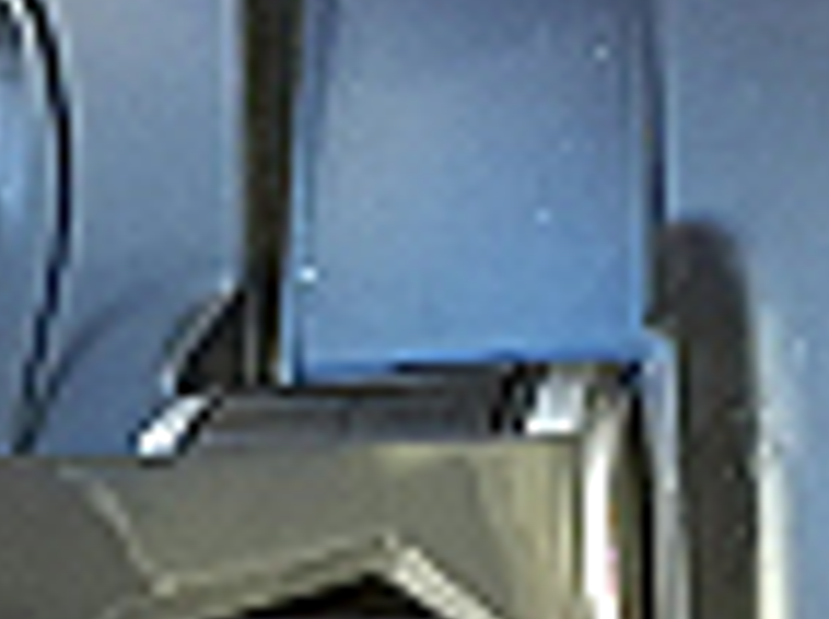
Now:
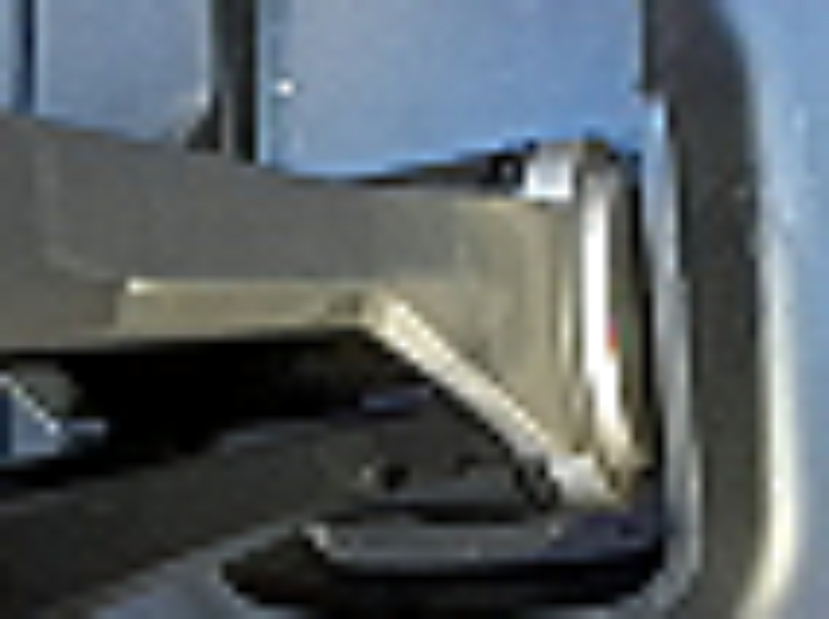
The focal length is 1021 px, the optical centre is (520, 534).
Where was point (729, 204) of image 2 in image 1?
[729, 426]
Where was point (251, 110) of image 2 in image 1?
[274, 297]
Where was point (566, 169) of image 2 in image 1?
[577, 392]
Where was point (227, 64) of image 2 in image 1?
[252, 249]
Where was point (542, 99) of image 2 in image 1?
[554, 305]
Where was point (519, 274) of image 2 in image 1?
[524, 508]
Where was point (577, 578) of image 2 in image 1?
out of view
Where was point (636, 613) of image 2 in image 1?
out of view
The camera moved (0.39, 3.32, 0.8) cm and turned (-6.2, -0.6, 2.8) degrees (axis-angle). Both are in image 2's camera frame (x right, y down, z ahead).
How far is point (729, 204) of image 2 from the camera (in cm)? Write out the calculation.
Same point in image 1: (729, 426)
Lens distortion: small
Corrected for the turn = (729, 426) rotated by (6.2, 0.6, -2.8) degrees = (736, 302)
Parallax in y = 302 - 204 = 98 px
Pixels from centre = 302 - 534 = -232 px
Depth = (focal length × move down - pixels from centre × move ahead) / parallax = (1021 × 3.32 - (-232) × 0.8) / 98 = (3389.72 - (-185.6)) / 98 = 3575.32 / 98 = 36.5 cm
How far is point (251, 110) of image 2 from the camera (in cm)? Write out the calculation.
Same point in image 1: (274, 297)
Lens distortion: small
Corrected for the turn = (274, 297) rotated by (6.2, 0.6, -2.8) degrees = (263, 191)
Parallax in y = 191 - 110 = 81 px
Pixels from centre = 191 - 534 = -343 px
Depth = (focal length × move down - pixels from centre × move ahead) / parallax = (1021 × 3.32 - (-343) × 0.8) / 81 = (3389.72 - (-274.4)) / 81 = 3664.12 / 81 = 45.2 cm
